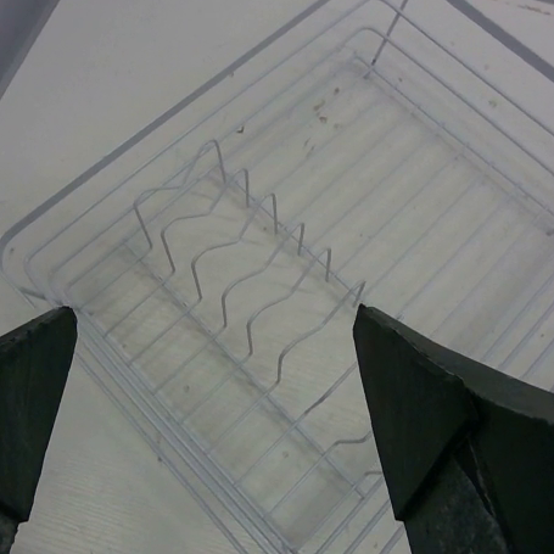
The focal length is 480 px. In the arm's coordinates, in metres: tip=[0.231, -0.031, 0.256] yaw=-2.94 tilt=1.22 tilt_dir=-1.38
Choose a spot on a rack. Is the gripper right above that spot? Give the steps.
Rack: pixel (352, 175)
Going straight down, the gripper lands at: (209, 410)
Gap right in the picture ~ 0.132 m
Gap up in the picture ~ 0.214 m
Picture right, in the arm's axes = (cos(yaw), sin(yaw)) = (cos(-2.94), sin(-2.94)) = (-0.980, -0.200)
Picture up, in the arm's axes = (-sin(yaw), cos(yaw)) = (0.200, -0.980)
Move = gap right * picture right + gap up * picture up = 0.132 * (-0.980, -0.200) + 0.214 * (0.200, -0.980) = (-0.087, -0.236) m
Target = tip + move = (0.231, -0.031) + (-0.087, -0.236) = (0.144, -0.267) m
Distance to move = sqrt((-0.087)**2 + (-0.236)**2) = 0.252 m
Lined up (within 0.02 m)? 0.252 >= 0.02, so no
